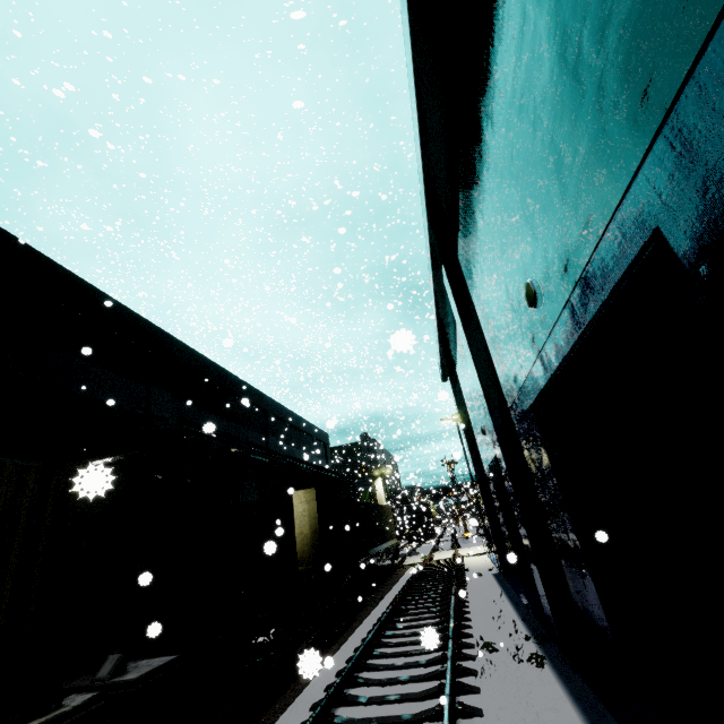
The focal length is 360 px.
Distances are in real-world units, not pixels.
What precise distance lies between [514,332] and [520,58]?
432 cm

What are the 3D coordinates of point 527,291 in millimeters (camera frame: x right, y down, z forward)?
(2448, -1044, 5348)

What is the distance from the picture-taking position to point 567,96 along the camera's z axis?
3479 mm

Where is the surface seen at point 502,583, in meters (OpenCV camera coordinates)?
(5.85, 9.19, 15.04)

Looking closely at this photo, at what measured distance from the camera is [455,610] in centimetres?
1092

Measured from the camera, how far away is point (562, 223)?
4160mm

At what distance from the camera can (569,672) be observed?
655 cm

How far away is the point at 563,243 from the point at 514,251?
1.85m

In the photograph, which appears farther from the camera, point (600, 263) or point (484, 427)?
point (484, 427)

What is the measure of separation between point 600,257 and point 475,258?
5608 millimetres

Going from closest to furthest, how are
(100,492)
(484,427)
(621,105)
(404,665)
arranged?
(100,492)
(621,105)
(404,665)
(484,427)

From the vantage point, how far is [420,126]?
7332 mm

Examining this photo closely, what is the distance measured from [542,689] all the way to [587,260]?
703 centimetres

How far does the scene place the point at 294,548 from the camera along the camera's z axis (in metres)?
9.90

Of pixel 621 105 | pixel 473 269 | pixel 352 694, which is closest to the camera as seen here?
pixel 621 105

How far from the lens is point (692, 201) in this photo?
7.76ft

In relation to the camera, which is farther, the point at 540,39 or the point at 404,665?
the point at 404,665

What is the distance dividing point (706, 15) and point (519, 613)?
12840 millimetres

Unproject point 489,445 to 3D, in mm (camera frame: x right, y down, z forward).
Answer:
(5059, 3305, 14391)

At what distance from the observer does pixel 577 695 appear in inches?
227

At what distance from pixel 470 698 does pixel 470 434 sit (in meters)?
13.6

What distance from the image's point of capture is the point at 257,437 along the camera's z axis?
20.1 meters

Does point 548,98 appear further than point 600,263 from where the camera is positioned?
Yes
